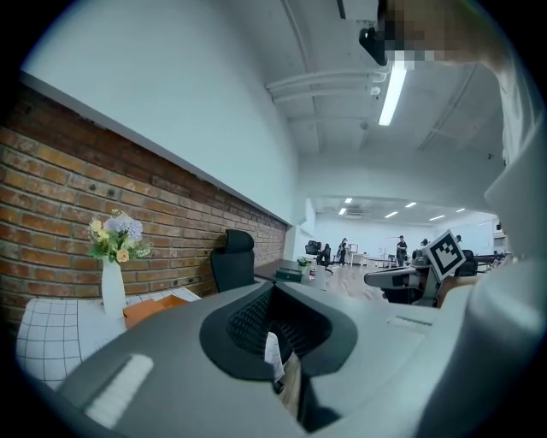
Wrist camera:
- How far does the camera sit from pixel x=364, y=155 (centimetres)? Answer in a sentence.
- Looking through the camera, pixel x=364, y=155 is about 225.2 centimetres away.
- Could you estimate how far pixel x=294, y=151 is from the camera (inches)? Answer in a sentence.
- From the lens, pixel x=294, y=151 is about 92.1 inches away.
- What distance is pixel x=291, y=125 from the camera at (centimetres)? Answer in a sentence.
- The z-distance from the camera to pixel x=291, y=125 is 196.8 centimetres.
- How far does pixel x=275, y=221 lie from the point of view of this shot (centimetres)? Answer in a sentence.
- Pixel x=275, y=221 lies at roughly 200.3 centimetres from the camera.
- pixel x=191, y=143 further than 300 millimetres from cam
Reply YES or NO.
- YES
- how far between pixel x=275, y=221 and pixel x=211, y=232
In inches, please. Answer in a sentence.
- The real-world distance between pixel x=275, y=221 and pixel x=211, y=232 is approximately 49.0 inches.
